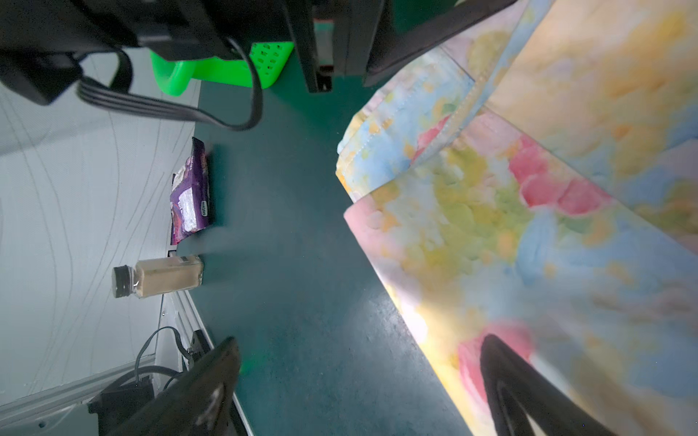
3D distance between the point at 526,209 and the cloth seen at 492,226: 1.7cm
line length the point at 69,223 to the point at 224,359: 55.8cm
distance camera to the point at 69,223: 42.6cm
